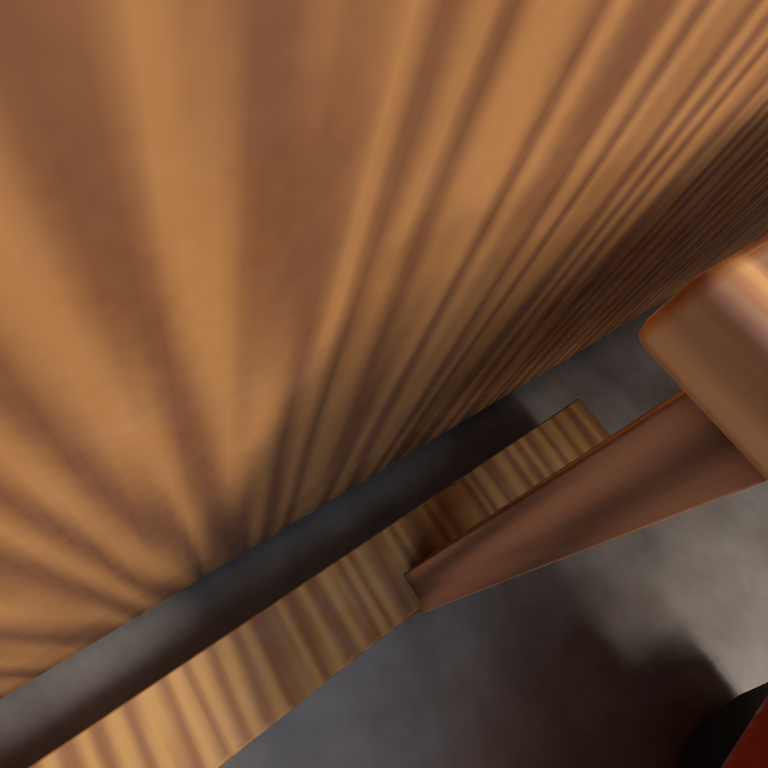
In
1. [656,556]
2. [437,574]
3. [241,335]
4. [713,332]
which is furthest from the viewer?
[656,556]

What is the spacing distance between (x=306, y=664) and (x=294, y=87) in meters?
0.67

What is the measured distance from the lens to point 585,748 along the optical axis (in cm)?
82.4

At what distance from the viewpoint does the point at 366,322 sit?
1.277ft

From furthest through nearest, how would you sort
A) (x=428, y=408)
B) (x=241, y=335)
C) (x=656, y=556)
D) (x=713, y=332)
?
(x=656, y=556), (x=428, y=408), (x=241, y=335), (x=713, y=332)

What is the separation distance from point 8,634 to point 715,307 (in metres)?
0.62

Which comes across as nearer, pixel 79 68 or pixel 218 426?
pixel 79 68

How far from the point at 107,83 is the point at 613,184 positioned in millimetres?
429

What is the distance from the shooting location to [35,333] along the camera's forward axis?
20.9 cm

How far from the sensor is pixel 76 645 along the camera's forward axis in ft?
2.23

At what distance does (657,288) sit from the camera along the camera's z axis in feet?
3.82

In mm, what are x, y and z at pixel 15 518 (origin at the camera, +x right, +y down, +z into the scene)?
(-227, 83, 319)

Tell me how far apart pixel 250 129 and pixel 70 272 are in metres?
0.09

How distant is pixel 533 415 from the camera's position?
1.12 m

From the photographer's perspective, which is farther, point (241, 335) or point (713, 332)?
point (241, 335)

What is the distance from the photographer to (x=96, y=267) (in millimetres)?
200

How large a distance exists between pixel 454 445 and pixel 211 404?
742mm

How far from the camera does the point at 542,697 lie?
845 mm

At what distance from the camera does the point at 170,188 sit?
19.1 cm

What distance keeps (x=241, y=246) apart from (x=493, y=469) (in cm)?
72.1

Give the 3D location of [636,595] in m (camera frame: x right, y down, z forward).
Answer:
(0.476, 0.398, 0.977)

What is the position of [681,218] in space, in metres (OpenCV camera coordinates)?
(0.419, -0.233, 0.730)

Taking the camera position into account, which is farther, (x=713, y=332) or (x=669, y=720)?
(x=669, y=720)
